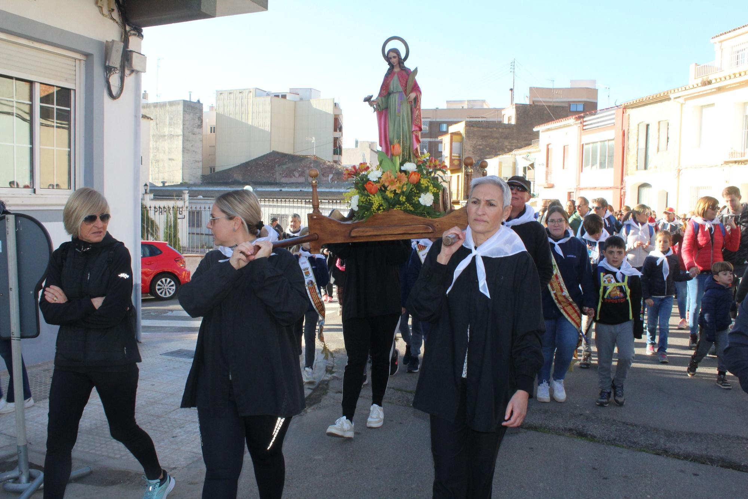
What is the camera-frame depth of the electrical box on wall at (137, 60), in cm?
766.4
